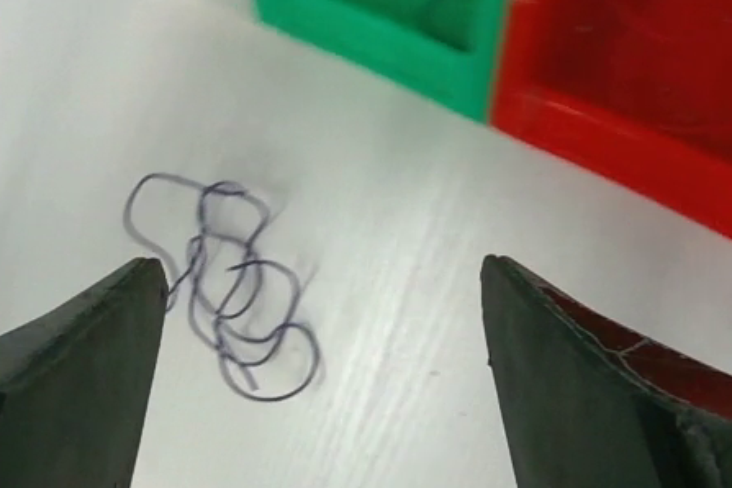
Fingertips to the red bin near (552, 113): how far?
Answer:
141mm
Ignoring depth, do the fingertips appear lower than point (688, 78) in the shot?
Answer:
yes
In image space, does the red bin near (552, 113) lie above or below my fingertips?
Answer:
above
